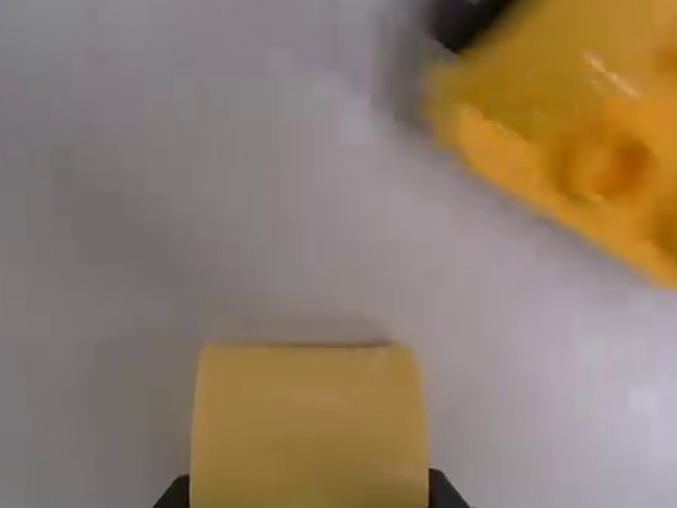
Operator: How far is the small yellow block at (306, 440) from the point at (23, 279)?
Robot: My estimate is 4.5 centimetres.
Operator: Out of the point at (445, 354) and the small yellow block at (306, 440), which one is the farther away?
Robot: The point at (445, 354) sits farther back.
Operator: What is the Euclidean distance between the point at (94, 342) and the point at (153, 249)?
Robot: 1.7 centimetres or so.
